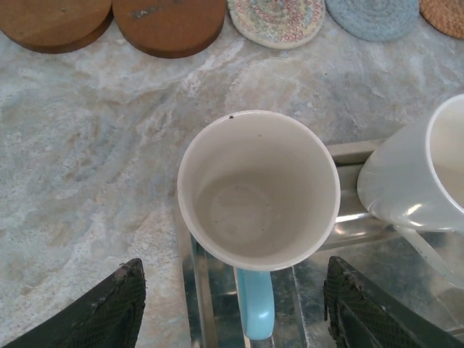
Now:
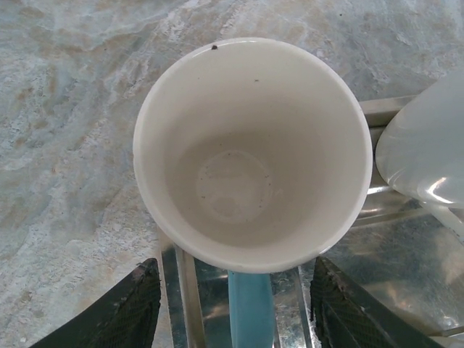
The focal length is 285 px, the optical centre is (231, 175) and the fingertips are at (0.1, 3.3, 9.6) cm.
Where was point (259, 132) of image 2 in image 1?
[262, 170]
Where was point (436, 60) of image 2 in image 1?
[404, 109]
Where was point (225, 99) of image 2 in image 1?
[236, 148]
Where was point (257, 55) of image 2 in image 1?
[259, 120]
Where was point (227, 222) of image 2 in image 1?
[235, 242]
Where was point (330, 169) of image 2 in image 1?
[312, 199]
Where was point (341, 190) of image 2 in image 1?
[319, 214]
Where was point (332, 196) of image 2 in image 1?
[313, 218]
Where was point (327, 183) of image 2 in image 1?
[310, 209]
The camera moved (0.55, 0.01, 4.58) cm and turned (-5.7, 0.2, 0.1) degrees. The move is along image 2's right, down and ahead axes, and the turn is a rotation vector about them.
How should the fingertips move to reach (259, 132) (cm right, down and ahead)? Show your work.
Same point in image 1: (262, 170)
Lens distortion: small
Without the rotation = (262, 170) rotated by (5.7, -0.2, -0.1) degrees = (261, 141)
Parallax in y = 141 − 132 = 9 px, too small to triangulate
Depth ≈ 16.3 cm
Right of the camera = (x − centre x) × depth / focal length = (259 − 231) × 16.3 / 285 = 1.6 cm
Down from the camera = (y − centre y) × depth / focal length = (132 − 175) × 16.3 / 285 = -2.5 cm
From the fingertips = (right, down, depth) − fingertips = (1.6, -2.5, 16.3) − (0.1, 3.3, 9.6) = (1.5, -5.8, 6.7) cm
Would the fingertips close on that exact spot? no
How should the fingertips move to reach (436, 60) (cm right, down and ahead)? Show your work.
Same point in image 1: (404, 109)
Lens distortion: small
Without the rotation = (404, 109) rotated by (5.7, -0.2, -0.1) degrees = (407, 78)
Parallax in x = 407 − 436 = -29 px
Pixels from centre = 407 − 231 = 176 px
Depth = (focal length × move right − pixels from centre × move ahead) / parallax = (285 × 0.55 − 176 × 4.58) / (-29) = (156.75 − 806.08) / (-29) = -649.33 / (-29) = 22.4 cm
Right of the camera ≈ 16.3 cm
Down from the camera ≈ -9.2 cm
From the fingertips = (right, down, depth) − fingertips = (16.3, -9.2, 22.4) − (0.1, 3.3, 9.6) = (16.2, -12.5, 12.8) cm
Would the fingertips close on that exact spot? no
